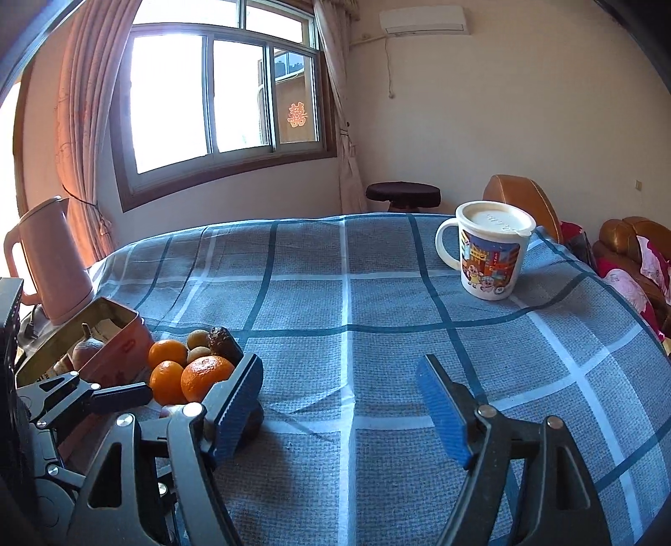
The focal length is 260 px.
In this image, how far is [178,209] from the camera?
109.3 cm

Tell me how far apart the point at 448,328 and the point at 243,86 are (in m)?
1.873

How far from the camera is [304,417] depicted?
6.52 inches

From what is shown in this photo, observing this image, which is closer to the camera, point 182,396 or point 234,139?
point 182,396

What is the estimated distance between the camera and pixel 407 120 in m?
1.909

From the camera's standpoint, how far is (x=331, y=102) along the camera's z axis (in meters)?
1.840

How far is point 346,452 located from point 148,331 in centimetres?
22.6

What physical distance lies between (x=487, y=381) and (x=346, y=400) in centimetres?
11.7

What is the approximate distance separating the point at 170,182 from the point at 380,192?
1443 millimetres

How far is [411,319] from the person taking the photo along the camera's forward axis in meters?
0.255

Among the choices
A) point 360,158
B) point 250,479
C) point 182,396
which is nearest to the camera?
point 250,479

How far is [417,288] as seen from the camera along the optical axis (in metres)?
0.305

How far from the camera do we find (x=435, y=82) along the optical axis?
1586 mm

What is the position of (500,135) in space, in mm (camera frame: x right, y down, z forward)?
(1351, -1285, 1542)

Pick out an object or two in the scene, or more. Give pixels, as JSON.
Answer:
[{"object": "pink kettle", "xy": [46, 261]}]

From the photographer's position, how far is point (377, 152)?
2.195 m

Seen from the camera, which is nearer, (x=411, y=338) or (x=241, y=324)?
(x=411, y=338)

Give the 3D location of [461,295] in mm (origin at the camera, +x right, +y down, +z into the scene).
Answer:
(149, 8, 286)
